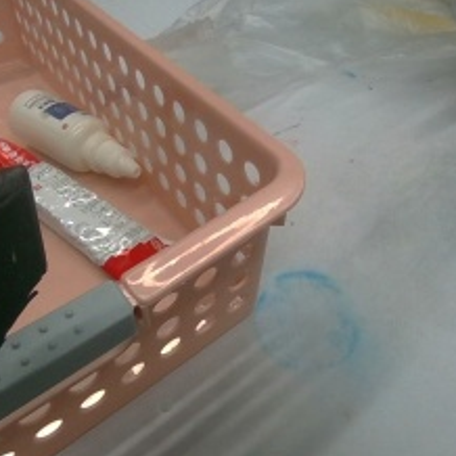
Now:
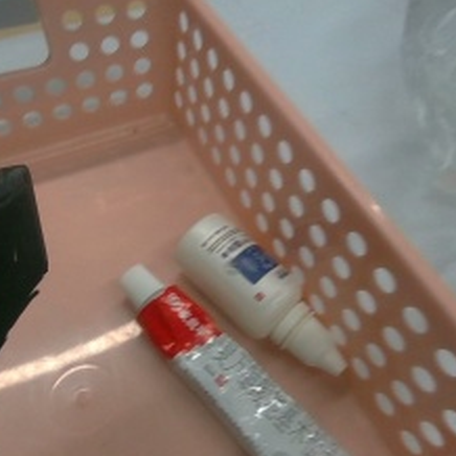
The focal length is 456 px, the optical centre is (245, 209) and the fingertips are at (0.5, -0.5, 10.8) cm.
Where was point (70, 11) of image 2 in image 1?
out of view
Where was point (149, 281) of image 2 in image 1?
out of view
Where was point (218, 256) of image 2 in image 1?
[35, 109]
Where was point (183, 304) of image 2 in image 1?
[8, 145]
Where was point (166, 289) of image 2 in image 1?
out of view
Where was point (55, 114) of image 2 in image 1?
out of view
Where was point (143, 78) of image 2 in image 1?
out of view
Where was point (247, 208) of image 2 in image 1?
[73, 92]
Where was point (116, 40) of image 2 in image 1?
out of view
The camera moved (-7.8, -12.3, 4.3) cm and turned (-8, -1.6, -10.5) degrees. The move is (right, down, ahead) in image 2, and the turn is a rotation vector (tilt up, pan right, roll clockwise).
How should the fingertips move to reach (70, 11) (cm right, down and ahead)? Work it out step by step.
Match in image 1: out of view, so can't triangulate
Estimated depth ≈ 19.9 cm
Right of the camera = (x - centre x) * depth / focal length = (70 - 245) * 19.9 / 456 = -7.6 cm
Down from the camera = (y - centre y) * depth / focal length = (11 - 209) * 19.9 / 456 = -8.6 cm
Offset = (right, down, depth) - fingertips = (-7.6, -8.6, 19.9) - (0.5, -0.5, 10.8) = (-8.1, -8.1, 9.1) cm
Between the fingers? no
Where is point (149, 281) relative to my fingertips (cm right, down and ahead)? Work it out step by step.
Match in image 1: out of view, so can't triangulate
Estimated depth ≈ 18.9 cm
Right of the camera = (x - centre x) * depth / focal length = (149 - 245) * 18.9 / 456 = -4.0 cm
Down from the camera = (y - centre y) * depth / focal length = (281 - 209) * 18.9 / 456 = 3.0 cm
Offset = (right, down, depth) - fingertips = (-4.0, 3.0, 18.9) - (0.5, -0.5, 10.8) = (-4.5, 3.5, 8.1) cm
Between the fingers? no
